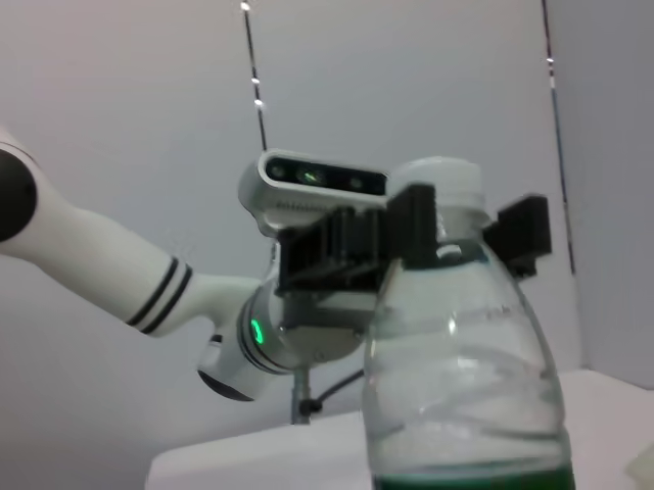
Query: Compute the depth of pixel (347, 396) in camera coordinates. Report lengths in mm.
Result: The depth is 852 mm.
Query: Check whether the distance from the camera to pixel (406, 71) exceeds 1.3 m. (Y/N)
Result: N
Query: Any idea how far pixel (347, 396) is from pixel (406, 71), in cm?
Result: They're about 44.9 cm apart.
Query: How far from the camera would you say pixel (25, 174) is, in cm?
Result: About 41.6 cm.
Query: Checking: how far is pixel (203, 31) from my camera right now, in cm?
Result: The depth is 79.6 cm.
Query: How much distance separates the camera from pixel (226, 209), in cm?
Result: Roughly 81.2 cm.
